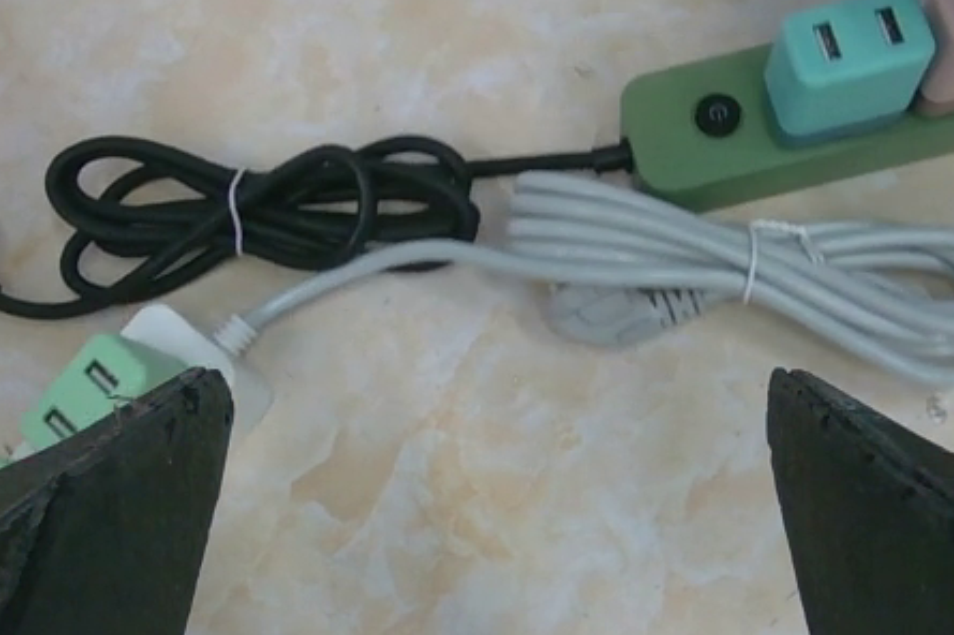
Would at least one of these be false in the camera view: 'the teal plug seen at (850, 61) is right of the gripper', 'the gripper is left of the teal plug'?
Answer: No
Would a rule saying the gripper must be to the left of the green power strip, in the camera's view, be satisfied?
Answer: Yes
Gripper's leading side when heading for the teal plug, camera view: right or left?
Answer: Right
